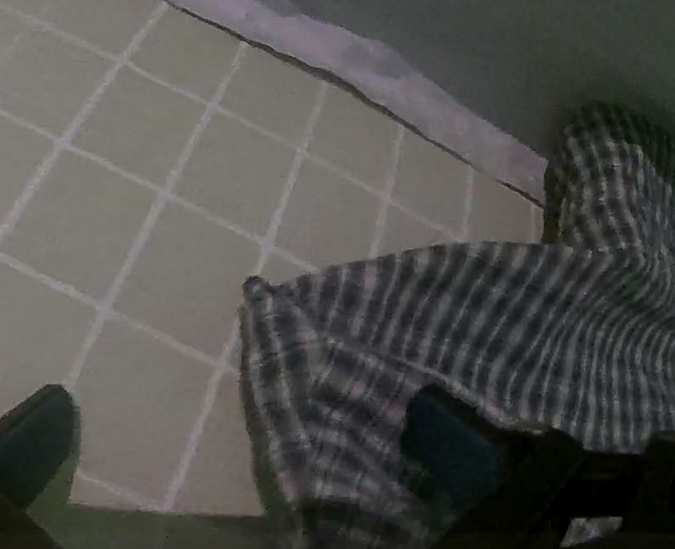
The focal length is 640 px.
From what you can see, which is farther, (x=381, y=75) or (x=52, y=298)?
(x=381, y=75)

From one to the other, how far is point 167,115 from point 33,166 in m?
0.053

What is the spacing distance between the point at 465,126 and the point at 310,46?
7.8 cm

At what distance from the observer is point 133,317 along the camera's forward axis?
17.8 centimetres

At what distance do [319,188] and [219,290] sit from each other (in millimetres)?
61

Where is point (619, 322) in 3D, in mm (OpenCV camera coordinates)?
(111, 20, 233)

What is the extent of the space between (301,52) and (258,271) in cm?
10.4

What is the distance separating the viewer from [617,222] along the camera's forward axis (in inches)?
9.27

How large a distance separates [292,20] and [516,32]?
9.3 cm

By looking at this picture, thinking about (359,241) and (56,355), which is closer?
(56,355)

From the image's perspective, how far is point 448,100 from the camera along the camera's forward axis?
27.1 cm

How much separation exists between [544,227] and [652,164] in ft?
0.194

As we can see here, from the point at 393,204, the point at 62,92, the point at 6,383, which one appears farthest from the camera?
the point at 393,204

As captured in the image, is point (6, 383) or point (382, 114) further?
point (382, 114)

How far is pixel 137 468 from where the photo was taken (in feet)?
0.525

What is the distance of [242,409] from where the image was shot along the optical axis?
182 mm

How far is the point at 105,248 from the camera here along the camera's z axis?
0.596ft

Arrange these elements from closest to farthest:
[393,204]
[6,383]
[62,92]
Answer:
[6,383], [62,92], [393,204]

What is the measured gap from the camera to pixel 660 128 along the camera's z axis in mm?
254

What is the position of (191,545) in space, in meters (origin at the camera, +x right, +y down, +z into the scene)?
(-0.037, 0.074, 0.159)

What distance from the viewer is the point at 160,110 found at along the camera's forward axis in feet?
0.699

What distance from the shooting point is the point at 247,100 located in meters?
0.235

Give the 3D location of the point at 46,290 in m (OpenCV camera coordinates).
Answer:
(-0.082, 0.005, 0.167)
